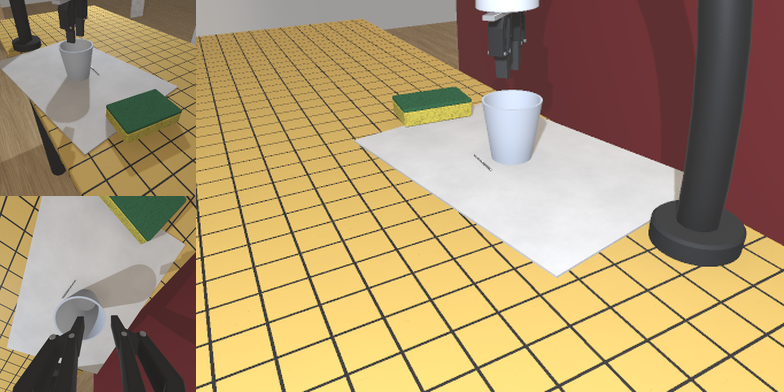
distance from camera to the point at (90,243)?
Answer:
7.0 inches
I want the one farther from the camera, the sponge near (144,213) or the cup near (81,309).
Answer:
The cup
Hey, which is nearer the camera, the point at (81,211) or the point at (93,352)?
Answer:
The point at (81,211)
Please tell me the depth of the point at (18,264) as seen from the camera.
Answer:
7.4 inches
in the picture how much farther away the point at (113,359) is than the point at (29,322)
Answer:
17.4 inches
Report the depth value at the point at (31,310).
Answer:
8.6 inches
